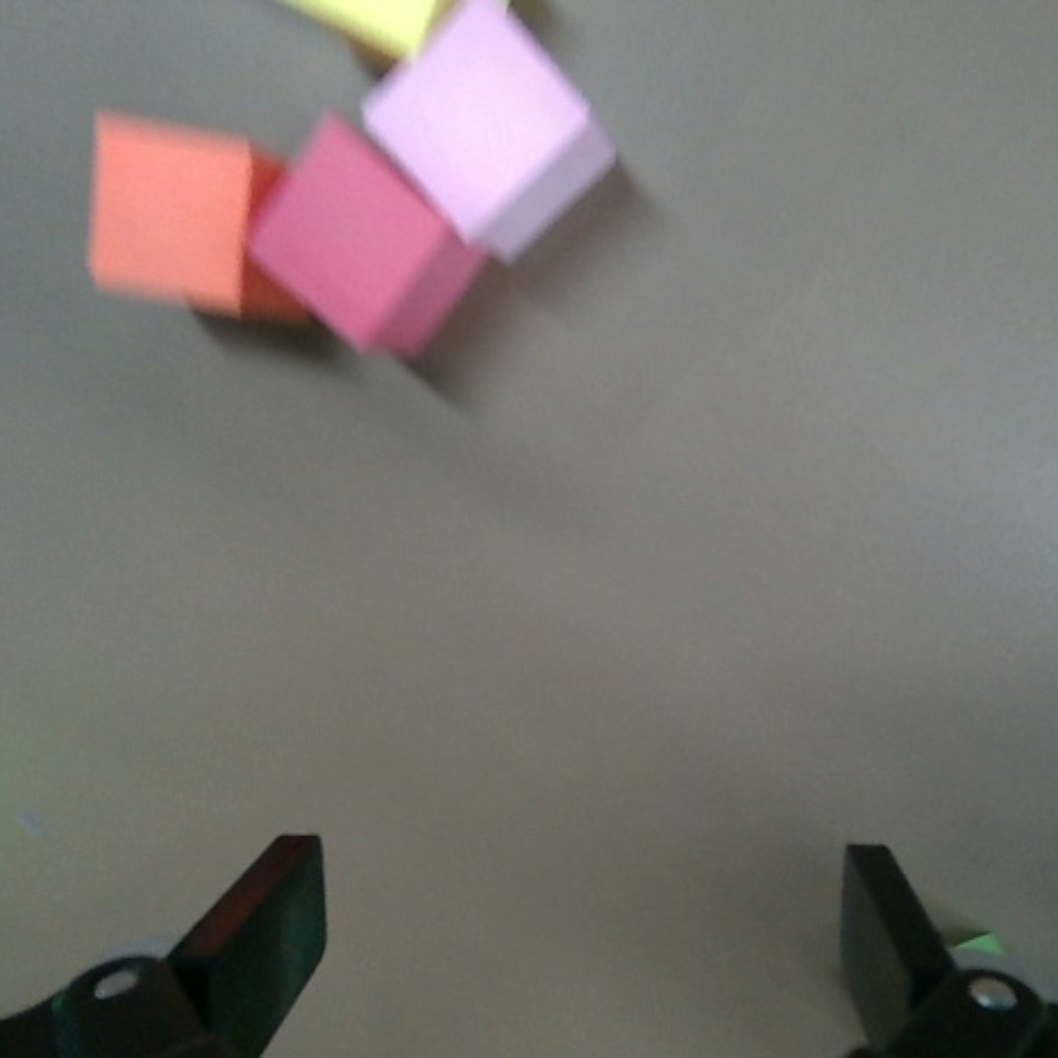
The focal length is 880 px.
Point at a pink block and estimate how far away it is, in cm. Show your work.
Pixel: (343, 232)
Edge pixels: (284, 177), (443, 319)
Size in the image = √((443 − 284)² + (319 − 177)²) = 213 px
True size ≈ 8.0 cm
Depth = focal length × true size / size in the image = 880 × 8.0 / 213 = 33.1 cm
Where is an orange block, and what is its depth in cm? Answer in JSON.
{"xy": [182, 191], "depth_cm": 33.1}
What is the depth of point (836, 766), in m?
0.404
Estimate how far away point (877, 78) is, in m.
0.349
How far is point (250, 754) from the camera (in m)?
0.439
